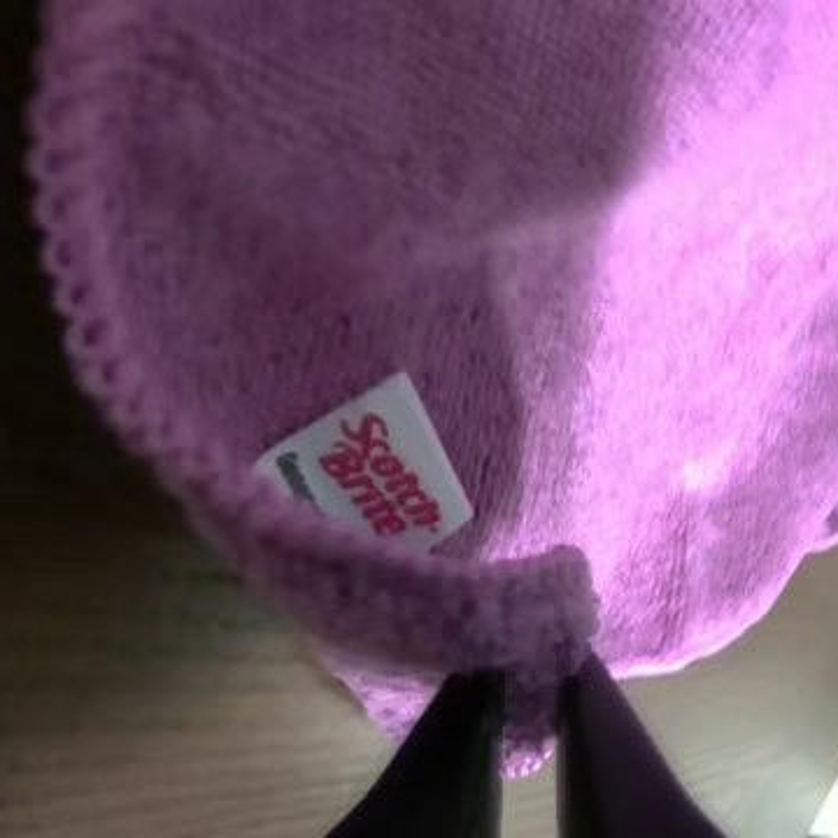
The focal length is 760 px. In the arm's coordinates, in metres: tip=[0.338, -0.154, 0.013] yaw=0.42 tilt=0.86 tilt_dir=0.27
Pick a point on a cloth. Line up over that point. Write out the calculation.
Cloth: pixel (622, 210)
Going straight down, the gripper lands at: (516, 686)
Gap right in the picture ~ 0.041 m
Gap up in the picture ~ 0.047 m
Picture right, in the arm's axes = (cos(yaw), sin(yaw)) = (cos(0.42), sin(0.42)) = (0.913, 0.408)
Picture up, in the arm's axes = (-sin(yaw), cos(yaw)) = (-0.408, 0.913)
Move = gap right * picture right + gap up * picture up = 0.041 * (0.913, 0.408) + 0.047 * (-0.408, 0.913) = (0.018, 0.060) m
Target = tip + move = (0.338, -0.154) + (0.018, 0.060) = (0.356, -0.094) m
Distance to move = sqrt(0.018**2 + 0.060**2) = 0.063 m
Lined up before the move (within 0.02 m)? 0.063 >= 0.02, so no
